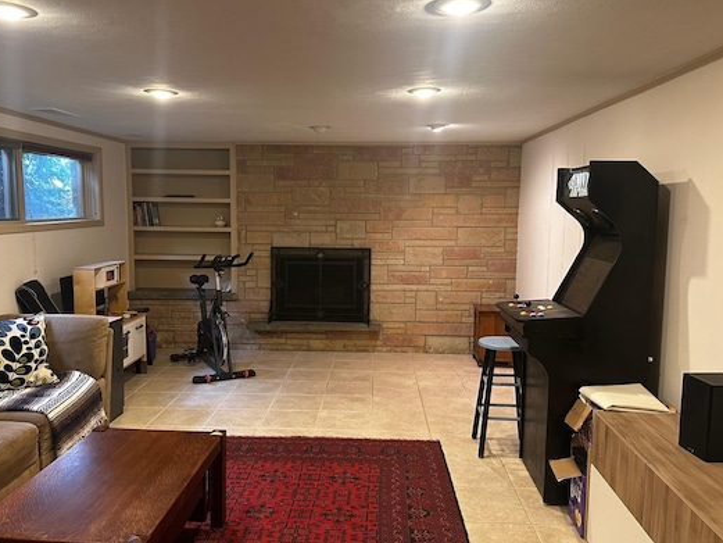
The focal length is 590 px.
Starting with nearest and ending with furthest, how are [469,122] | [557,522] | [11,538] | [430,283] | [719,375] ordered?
[11,538] → [719,375] → [557,522] → [469,122] → [430,283]

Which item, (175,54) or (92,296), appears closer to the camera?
(175,54)

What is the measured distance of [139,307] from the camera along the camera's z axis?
241 inches

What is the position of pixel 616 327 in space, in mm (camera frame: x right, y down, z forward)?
(1256, 274, 2949)

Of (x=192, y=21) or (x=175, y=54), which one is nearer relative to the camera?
(x=192, y=21)

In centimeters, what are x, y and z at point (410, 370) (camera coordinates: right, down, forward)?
(46, 93, 556)

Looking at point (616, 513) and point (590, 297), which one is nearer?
point (616, 513)

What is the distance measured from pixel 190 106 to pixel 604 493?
3.28 m

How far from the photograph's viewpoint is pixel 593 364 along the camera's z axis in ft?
9.81

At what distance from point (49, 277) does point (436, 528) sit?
11.9 feet

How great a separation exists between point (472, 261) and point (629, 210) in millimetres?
3287

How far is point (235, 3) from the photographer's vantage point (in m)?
1.87

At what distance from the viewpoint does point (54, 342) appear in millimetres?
3692

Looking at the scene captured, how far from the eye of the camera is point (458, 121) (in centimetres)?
456

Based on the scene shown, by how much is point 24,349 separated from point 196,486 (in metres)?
1.66

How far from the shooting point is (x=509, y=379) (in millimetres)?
5227

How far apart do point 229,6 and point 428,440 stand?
9.41ft

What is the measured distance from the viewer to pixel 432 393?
483cm

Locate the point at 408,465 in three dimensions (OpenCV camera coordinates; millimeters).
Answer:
(274, 1136, 3436)

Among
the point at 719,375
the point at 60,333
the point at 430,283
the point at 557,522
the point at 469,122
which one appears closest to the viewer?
the point at 719,375

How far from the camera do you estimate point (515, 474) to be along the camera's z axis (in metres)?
3.40

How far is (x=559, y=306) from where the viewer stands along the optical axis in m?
3.30

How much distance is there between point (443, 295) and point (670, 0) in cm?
446
